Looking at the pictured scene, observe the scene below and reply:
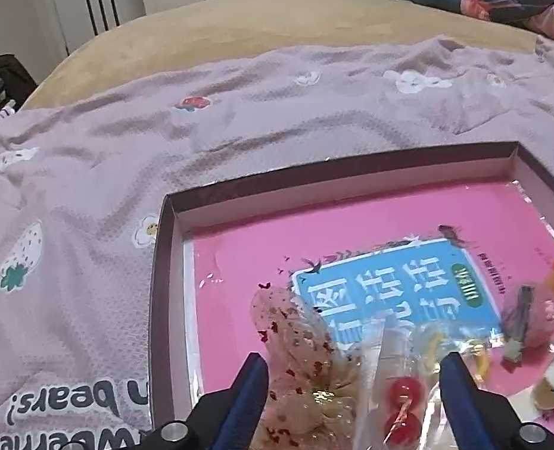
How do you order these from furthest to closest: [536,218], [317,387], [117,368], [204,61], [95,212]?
1. [204,61]
2. [95,212]
3. [536,218]
4. [117,368]
5. [317,387]

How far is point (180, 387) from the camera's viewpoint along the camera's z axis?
0.187 meters

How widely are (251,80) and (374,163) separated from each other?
0.859 feet

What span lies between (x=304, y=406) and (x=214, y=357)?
0.250 feet

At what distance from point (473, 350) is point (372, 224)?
4.78 inches

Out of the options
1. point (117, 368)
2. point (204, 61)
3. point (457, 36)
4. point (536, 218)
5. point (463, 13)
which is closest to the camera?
point (117, 368)

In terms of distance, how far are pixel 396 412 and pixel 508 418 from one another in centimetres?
9.3

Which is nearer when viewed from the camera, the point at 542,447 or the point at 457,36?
the point at 542,447

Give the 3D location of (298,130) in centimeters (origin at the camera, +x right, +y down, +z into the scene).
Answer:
(1.9, -9.2, 34.9)

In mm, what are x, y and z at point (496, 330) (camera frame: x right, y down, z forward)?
(134, 64, 190)

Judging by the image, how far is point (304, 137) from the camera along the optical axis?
34.2 cm

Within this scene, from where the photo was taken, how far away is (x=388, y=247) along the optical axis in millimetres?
246

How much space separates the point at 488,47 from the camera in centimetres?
61.3

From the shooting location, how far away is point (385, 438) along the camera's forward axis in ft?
0.465

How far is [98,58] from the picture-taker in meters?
0.861

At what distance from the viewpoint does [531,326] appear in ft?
0.537

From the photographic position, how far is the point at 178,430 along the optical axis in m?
0.073

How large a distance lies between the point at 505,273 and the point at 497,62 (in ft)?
1.493

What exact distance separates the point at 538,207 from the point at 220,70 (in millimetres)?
444

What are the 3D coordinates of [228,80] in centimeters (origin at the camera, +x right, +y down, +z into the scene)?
(-7.2, -19.6, 46.9)

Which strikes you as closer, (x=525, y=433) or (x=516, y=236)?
(x=525, y=433)

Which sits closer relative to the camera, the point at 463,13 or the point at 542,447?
the point at 542,447

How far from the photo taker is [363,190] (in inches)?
11.17
